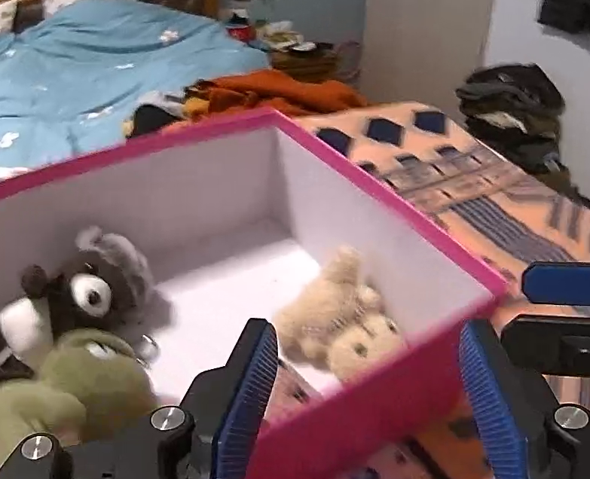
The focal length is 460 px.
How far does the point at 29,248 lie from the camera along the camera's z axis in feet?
1.009

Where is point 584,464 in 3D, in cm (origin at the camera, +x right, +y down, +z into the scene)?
(4.5, 3.8, 5.8)

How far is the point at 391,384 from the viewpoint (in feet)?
0.614

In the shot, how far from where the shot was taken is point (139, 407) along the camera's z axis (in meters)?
0.233

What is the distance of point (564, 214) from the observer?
436 millimetres

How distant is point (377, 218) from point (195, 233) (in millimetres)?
169

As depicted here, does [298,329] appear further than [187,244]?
No

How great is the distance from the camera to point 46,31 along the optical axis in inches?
53.74

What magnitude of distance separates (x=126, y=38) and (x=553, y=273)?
1611 millimetres

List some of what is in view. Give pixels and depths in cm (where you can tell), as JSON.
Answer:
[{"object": "pink box", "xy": [413, 389], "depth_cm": 20.5}, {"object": "bed", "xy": [53, 83], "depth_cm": 116.5}, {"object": "brown bear", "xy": [74, 299], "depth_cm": 27.2}, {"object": "green plush", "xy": [81, 382], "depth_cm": 21.3}, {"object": "blue duvet", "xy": [13, 111]}, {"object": "beige plush", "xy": [337, 321], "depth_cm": 28.8}]

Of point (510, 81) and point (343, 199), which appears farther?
point (510, 81)

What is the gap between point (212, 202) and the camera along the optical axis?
0.381 meters

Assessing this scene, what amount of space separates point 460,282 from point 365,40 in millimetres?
2430

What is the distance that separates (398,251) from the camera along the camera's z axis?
279 mm

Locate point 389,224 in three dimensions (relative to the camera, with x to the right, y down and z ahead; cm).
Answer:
(5.8, -0.9, 28.0)

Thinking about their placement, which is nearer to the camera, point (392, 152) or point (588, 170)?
point (392, 152)

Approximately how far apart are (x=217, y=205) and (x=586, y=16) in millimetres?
1396

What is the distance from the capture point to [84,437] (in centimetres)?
20.5
